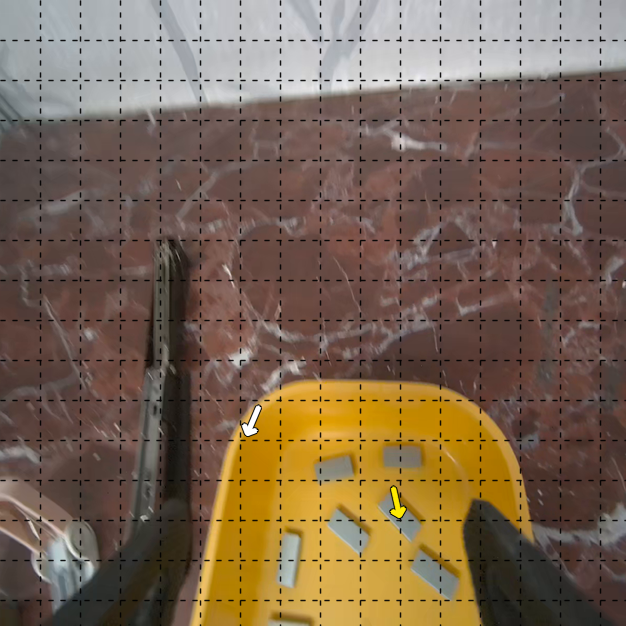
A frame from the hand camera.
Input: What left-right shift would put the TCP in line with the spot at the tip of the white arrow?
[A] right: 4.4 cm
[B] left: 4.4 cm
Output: B
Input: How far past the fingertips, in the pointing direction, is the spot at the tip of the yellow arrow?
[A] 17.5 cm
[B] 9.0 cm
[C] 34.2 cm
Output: B
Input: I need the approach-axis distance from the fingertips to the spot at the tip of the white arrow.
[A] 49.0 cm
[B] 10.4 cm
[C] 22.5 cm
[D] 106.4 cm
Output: B
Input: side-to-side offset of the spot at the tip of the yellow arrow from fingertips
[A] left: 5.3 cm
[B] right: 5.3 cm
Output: B
